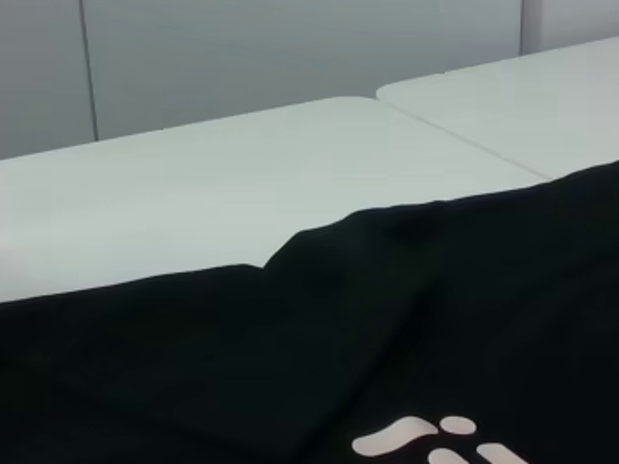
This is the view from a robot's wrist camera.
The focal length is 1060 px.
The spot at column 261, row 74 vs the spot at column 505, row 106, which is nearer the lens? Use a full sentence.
When the spot at column 261, row 74 and the spot at column 505, row 106 are compared by distance to the camera, the closer is the spot at column 505, row 106.
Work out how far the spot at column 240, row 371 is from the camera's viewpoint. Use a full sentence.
The camera's distance to the spot at column 240, row 371 comes out to 45.8 centimetres.
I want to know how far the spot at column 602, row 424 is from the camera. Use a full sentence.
In camera coordinates, the spot at column 602, row 424 has a depth of 42.2 centimetres.
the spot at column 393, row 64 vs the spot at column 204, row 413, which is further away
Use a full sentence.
Of the spot at column 393, row 64 and the spot at column 204, row 413, the one with the larger depth is the spot at column 393, row 64.
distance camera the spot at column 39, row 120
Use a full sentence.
The estimated depth of the spot at column 39, row 120 from the camera is 98.4 centimetres.
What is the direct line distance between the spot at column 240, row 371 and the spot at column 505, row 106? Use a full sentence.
A straight line from the spot at column 240, row 371 to the spot at column 505, row 106 would be 40.1 centimetres long.
